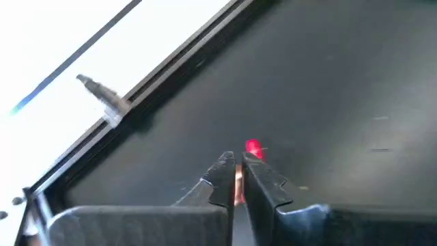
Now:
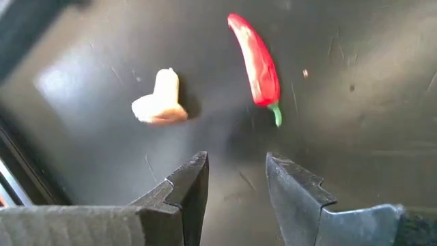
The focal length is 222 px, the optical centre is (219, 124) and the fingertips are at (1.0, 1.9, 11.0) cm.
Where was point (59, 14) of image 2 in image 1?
[127, 138]
